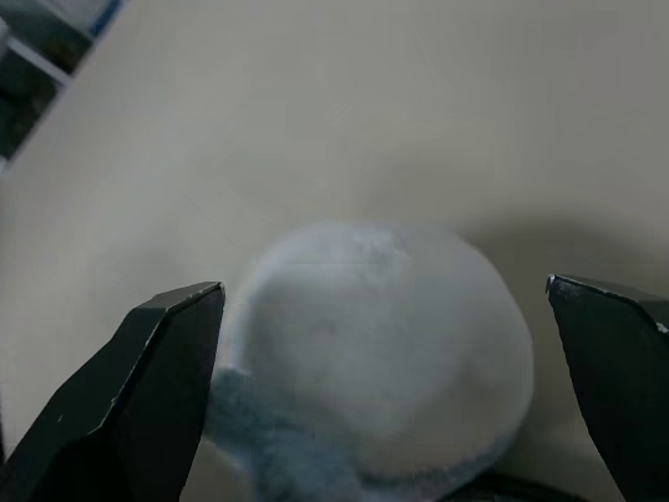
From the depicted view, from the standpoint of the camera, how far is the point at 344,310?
9.4 centimetres

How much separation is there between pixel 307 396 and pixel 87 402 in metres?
0.042

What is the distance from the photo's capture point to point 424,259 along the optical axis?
0.101 metres

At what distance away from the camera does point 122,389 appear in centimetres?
6.2

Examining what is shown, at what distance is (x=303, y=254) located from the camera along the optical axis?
0.105 m

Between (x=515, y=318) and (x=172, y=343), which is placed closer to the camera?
(x=172, y=343)

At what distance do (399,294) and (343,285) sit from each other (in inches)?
0.43

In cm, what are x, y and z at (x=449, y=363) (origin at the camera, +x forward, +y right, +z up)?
(9.8, 2.3, -2.2)

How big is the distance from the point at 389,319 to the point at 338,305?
0.40 inches

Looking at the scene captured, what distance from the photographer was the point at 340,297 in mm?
95

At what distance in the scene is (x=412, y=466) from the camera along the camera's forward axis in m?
0.083

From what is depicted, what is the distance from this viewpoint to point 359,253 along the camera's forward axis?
9.9 cm

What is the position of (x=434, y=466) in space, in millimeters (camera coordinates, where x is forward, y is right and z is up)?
(86, 17, -38)

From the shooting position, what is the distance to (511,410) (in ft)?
0.330

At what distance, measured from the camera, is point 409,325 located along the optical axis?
95mm

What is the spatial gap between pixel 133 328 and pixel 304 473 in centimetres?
3.6

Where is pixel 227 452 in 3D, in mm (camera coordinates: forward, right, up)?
(89, -19, -37)

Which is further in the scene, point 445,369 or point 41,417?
point 445,369

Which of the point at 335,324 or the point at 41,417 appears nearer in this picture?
the point at 41,417

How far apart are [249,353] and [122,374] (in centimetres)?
3.3
